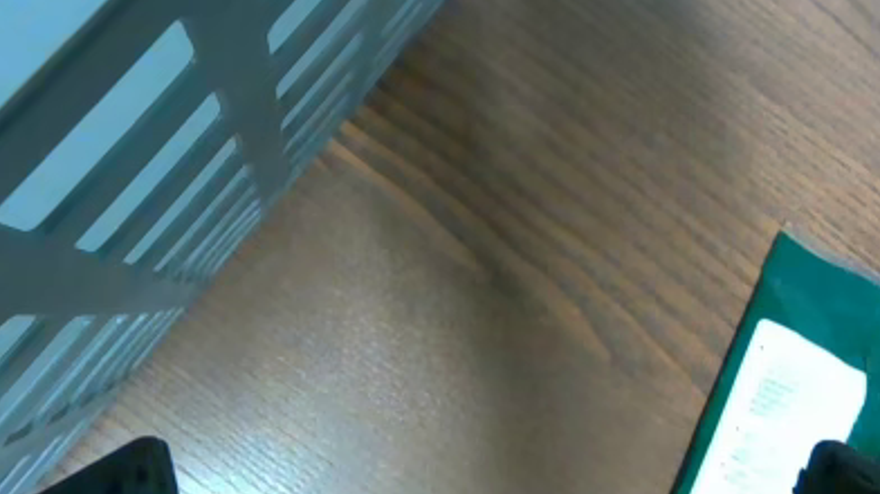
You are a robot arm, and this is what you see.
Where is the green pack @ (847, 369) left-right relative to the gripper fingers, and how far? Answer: right 15.3 centimeters
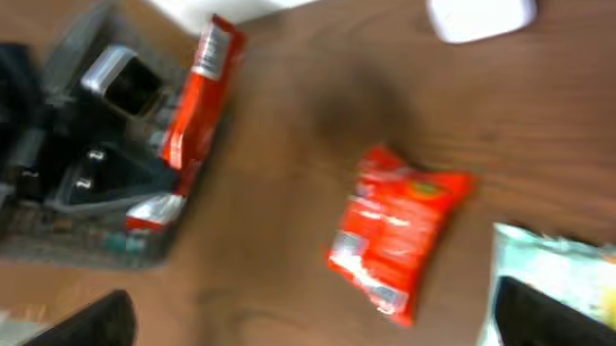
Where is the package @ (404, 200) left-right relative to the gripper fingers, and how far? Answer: right 9.7 centimeters
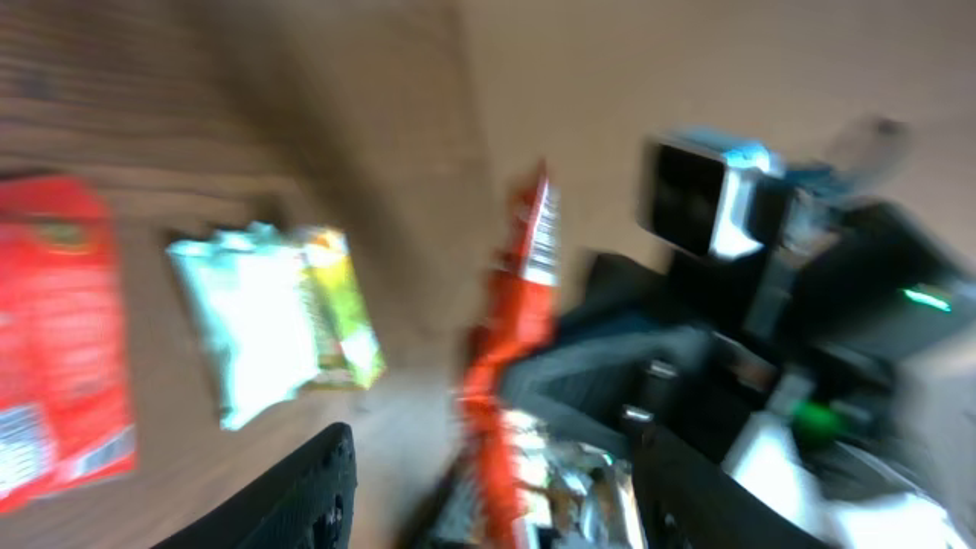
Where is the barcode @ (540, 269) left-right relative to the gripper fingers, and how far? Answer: right 1.6 centimeters
